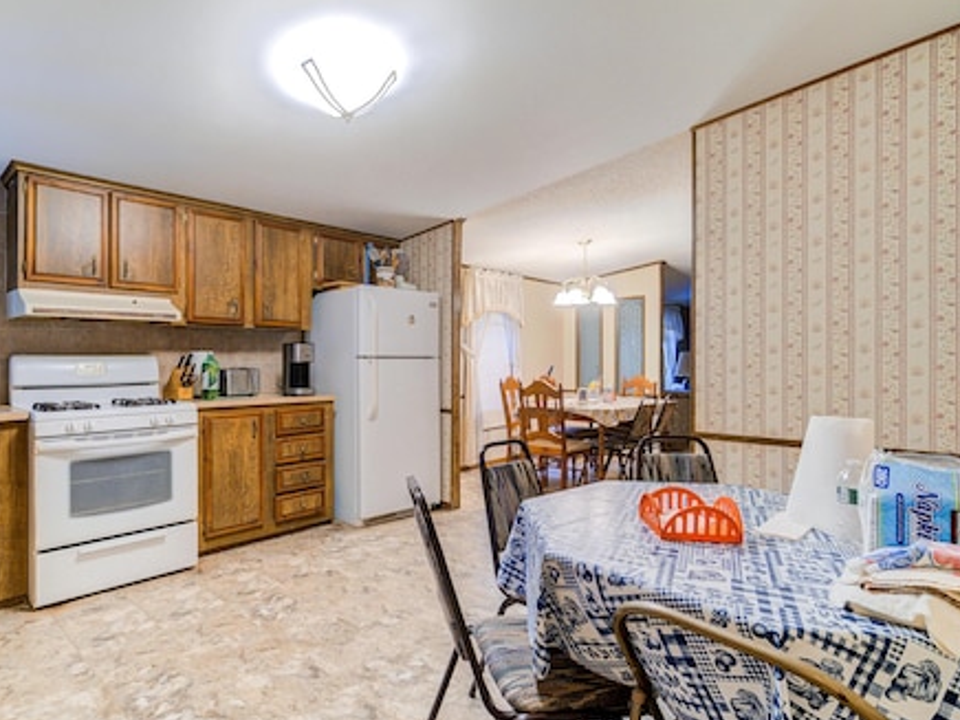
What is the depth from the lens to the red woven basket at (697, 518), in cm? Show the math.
Opposite edges: (637, 511), (742, 517)
Real size across the view: about 25.0 cm
Apparent size = sqrt((742 - 637)^2 + (517 - 511)^2) = 105 px
Focal length: about 540 px
Distance = focal length * real size / apparent size = 540 * 25.0 / 105 = 128.6 cm
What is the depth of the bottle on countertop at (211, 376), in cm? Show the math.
Opposite edges: (210, 351), (209, 400)
Real size across the view: about 33.4 cm
Apparent size = sqrt((210 - 209)^2 + (400 - 351)^2) = 49 px
Distance = focal length * real size / apparent size = 540 * 33.4 / 49 = 368.1 cm
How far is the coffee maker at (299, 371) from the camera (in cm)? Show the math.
Opposite edges: (298, 341), (297, 395)
Real size across the view: about 41.4 cm
Apparent size = sqrt((298 - 297)^2 + (395 - 341)^2) = 54 px
Distance = focal length * real size / apparent size = 540 * 41.4 / 54 = 414.0 cm
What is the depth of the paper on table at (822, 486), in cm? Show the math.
Opposite edges: (867, 418), (846, 543)
Real size across the view: about 31.2 cm
Apparent size = sqrt((867 - 846)^2 + (543 - 418)^2) = 127 px
Distance = focal length * real size / apparent size = 540 * 31.2 / 127 = 132.7 cm
